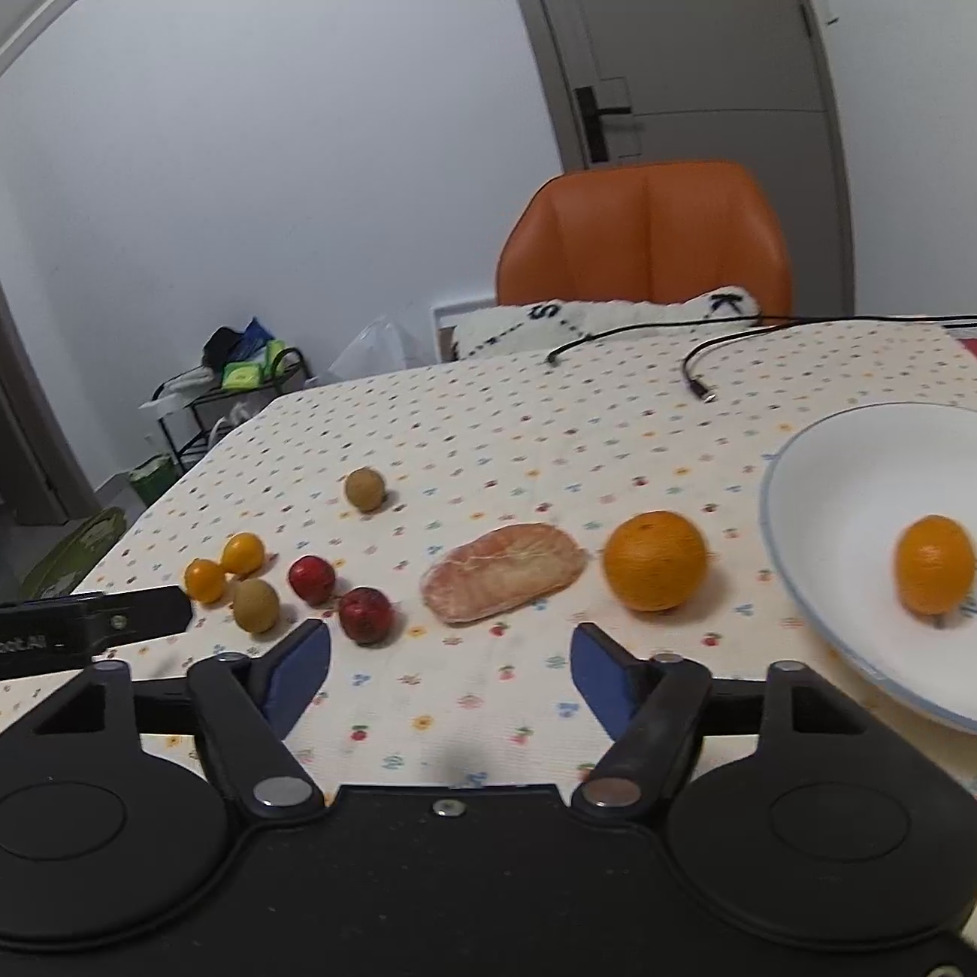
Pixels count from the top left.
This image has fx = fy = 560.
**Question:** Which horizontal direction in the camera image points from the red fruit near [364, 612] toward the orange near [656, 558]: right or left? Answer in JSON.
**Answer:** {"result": "right"}

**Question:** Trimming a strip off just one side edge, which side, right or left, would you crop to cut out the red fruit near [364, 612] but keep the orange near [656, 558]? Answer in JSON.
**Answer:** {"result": "left"}

